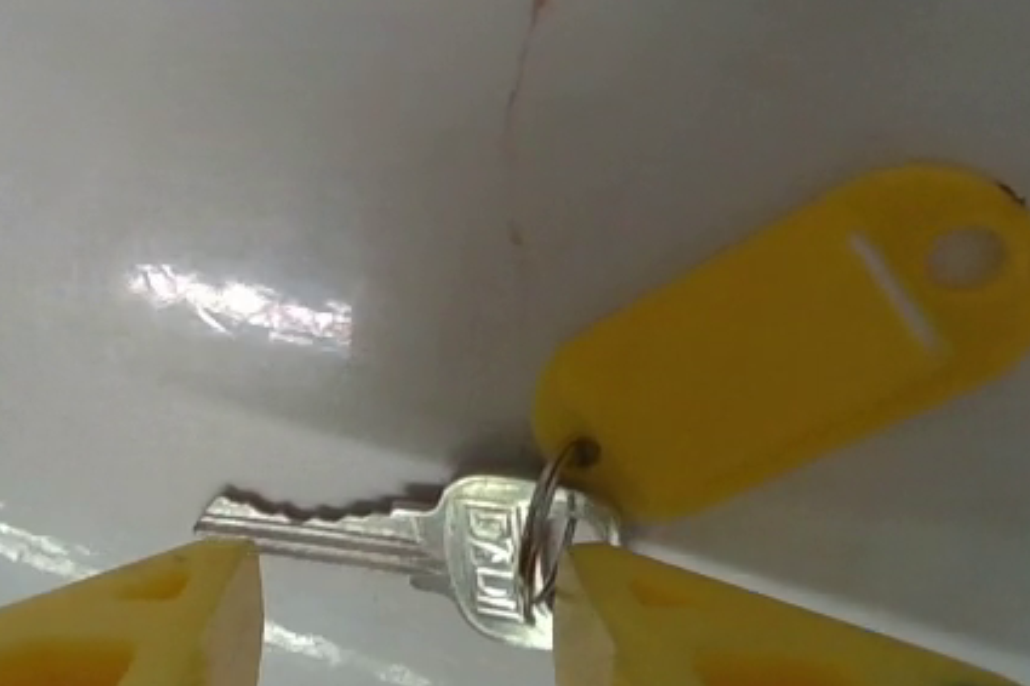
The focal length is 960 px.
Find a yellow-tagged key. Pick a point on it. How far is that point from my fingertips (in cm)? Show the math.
Where the fingertips would meet: pixel (408, 585), depth ~ 9.4 cm
Yellow-tagged key: pixel (902, 287), depth ~ 8.2 cm
Forward = object depth - fingertip depth = 8.2 - 9.4 = -1.2 cm
Right of the fingertips ~ 4.2 cm
Down from the fingertips ~ -3.0 cm
Total distance = sqrt(forward**2 + right**2 + down**2) = sqrt((-1.2)**2 + 4.2**2 + (-3.0)**2) = 5.3 cm
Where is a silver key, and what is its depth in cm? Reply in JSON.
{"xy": [451, 541], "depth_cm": 10.8}
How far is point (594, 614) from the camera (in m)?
0.077
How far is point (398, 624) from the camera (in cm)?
11.5
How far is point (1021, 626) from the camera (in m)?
0.091
